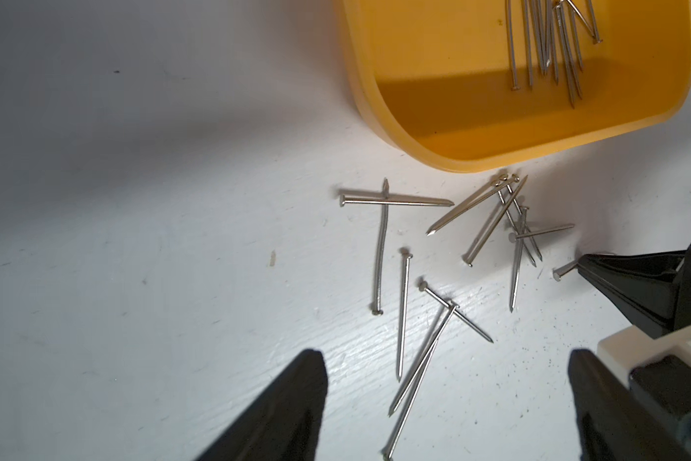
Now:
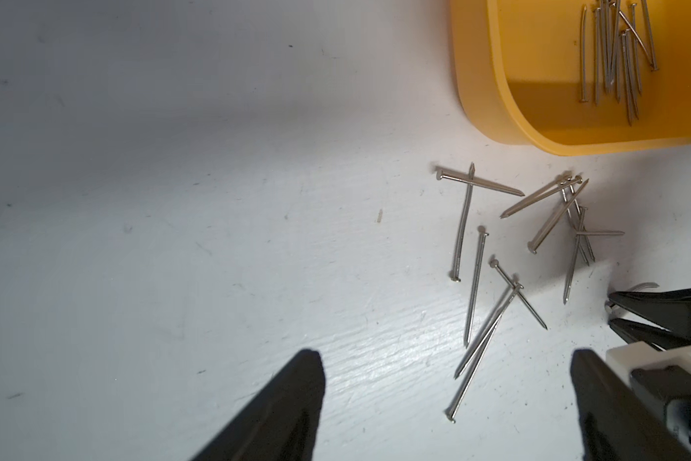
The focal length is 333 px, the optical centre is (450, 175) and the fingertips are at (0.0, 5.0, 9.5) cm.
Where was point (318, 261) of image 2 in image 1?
[197, 324]
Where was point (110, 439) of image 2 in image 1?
out of view
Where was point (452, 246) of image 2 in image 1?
[370, 275]
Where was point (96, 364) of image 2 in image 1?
out of view
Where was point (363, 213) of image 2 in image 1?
[249, 259]
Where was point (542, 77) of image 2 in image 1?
[463, 68]
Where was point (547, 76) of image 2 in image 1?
[470, 66]
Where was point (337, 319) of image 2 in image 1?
[233, 383]
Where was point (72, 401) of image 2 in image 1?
out of view
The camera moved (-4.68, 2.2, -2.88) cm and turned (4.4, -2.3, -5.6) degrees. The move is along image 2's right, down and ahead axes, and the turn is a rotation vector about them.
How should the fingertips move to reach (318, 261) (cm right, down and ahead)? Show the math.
Same point in image 1: (197, 324)
Lens distortion: small
Without the rotation = (197, 324) rotated by (-4.4, 2.3, 5.6) degrees = (195, 325)
Disparity in x = 195 - 318 = -123 px
Pixels from centre = 195 - 450 = -255 px
Depth = (focal length * move right - pixels from centre * move ahead) / disparity = (333 * (-4.68) - (-255) * (-2.88)) / (-123) = (-1558.44 - 734.4) / (-123) = -2292.84 / (-123) = 18.6 cm
Right of the camera ~ -7.4 cm
Down from the camera ~ 4.5 cm
From the fingertips = (right, down, depth) - fingertips = (-7.4, 4.5, 18.6) - (0.0, 5.0, 9.5) = (-7.4, -0.5, 9.1) cm
Would the fingertips close on that exact spot? no
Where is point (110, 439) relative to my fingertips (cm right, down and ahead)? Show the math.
Same point in image 1: out of view, so can't triangulate
Depth by eye ~ 15.0 cm
Right of the camera ~ -15.4 cm
Down from the camera ~ 11.2 cm
From the fingertips = (right, down, depth) - fingertips = (-15.4, 11.2, 15.0) - (0.0, 5.0, 9.5) = (-15.4, 6.2, 5.5) cm
Would the fingertips close on that exact spot? no
